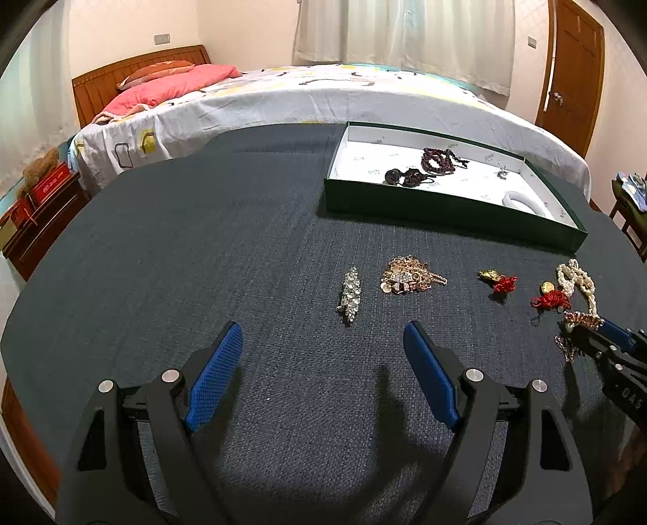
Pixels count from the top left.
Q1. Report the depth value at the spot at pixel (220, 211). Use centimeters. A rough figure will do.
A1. 24 cm

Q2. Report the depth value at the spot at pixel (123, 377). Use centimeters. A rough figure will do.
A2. 12 cm

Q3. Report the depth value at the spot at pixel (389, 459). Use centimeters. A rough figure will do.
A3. 10 cm

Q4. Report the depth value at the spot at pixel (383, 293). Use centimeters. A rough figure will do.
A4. 17 cm

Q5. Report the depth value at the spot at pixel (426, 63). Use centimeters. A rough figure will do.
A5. 124 cm

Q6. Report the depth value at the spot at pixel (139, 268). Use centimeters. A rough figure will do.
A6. 19 cm

